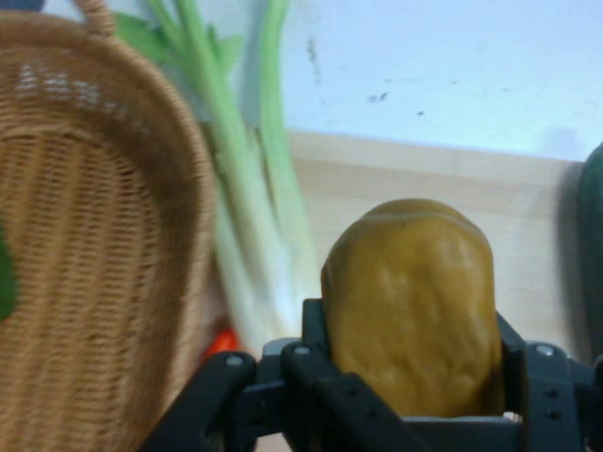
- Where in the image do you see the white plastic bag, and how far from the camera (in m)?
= Can't see any white plastic bag.
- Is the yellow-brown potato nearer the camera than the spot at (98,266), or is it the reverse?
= yellow-brown potato
